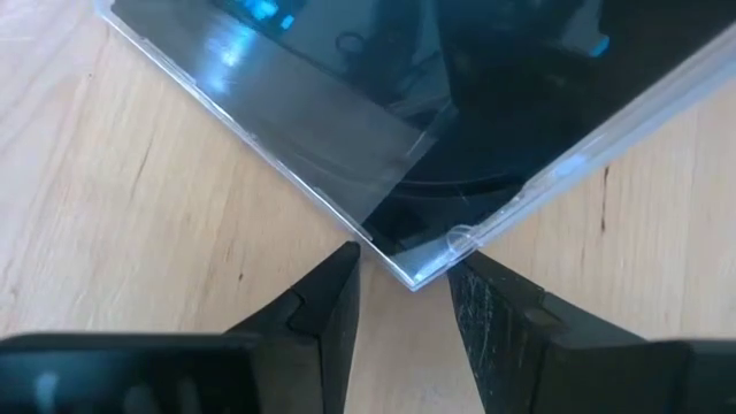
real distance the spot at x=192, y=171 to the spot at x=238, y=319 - 1.8 in
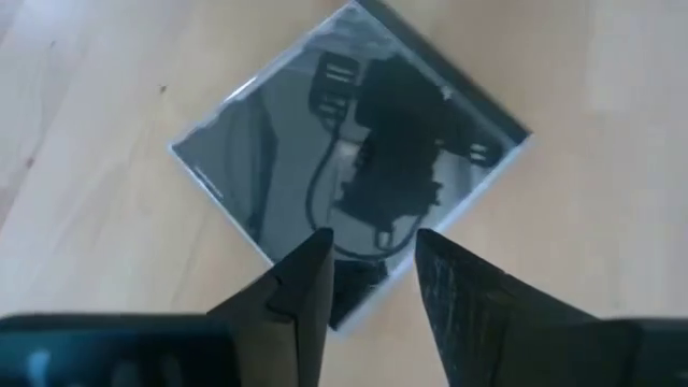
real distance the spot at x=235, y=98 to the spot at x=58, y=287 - 5.0 in
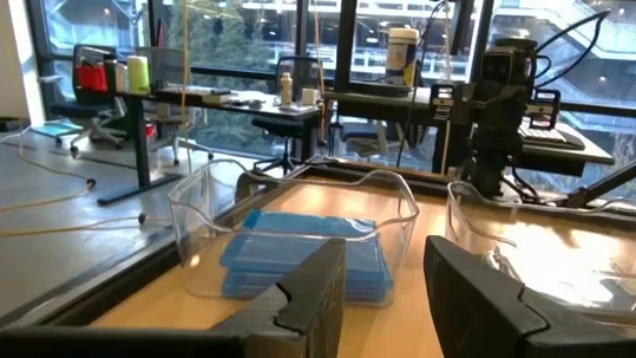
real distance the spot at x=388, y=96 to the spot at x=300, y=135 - 55.3 in
